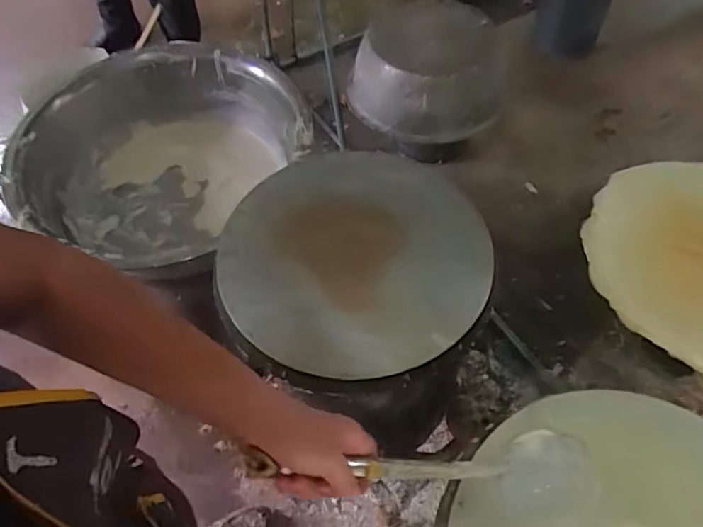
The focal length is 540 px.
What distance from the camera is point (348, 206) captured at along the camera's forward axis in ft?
2.75

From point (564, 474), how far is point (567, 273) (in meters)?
1.21

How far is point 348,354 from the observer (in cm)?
71.6

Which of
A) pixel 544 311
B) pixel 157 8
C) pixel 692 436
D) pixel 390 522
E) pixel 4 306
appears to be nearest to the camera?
pixel 4 306

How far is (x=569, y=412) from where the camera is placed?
65.0 centimetres

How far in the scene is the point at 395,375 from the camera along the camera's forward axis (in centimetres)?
69.9

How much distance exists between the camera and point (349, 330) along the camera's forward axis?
0.75 metres

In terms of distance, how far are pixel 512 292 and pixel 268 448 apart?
1459 mm

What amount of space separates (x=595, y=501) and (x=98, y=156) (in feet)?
3.75

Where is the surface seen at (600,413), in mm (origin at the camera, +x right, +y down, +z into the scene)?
(295, 177, 644)

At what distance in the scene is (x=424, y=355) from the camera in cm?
70.3

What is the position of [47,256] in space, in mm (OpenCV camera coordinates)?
(-221, -5, 396)

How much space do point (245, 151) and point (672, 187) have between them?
0.84m

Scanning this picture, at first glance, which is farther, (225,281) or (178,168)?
(178,168)

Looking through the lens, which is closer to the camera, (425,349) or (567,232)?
(425,349)

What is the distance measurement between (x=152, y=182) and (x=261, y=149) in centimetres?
25.4

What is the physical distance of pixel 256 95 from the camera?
46.37 inches

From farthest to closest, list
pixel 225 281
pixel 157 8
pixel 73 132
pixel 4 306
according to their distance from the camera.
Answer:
pixel 157 8
pixel 73 132
pixel 225 281
pixel 4 306

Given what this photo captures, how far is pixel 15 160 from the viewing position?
1.03 metres

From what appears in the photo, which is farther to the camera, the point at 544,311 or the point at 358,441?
the point at 544,311

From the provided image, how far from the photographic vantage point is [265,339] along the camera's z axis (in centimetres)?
73.6

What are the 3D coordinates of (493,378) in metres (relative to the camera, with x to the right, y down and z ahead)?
(0.316, 0.256, 1.211)

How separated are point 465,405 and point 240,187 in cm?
67.5
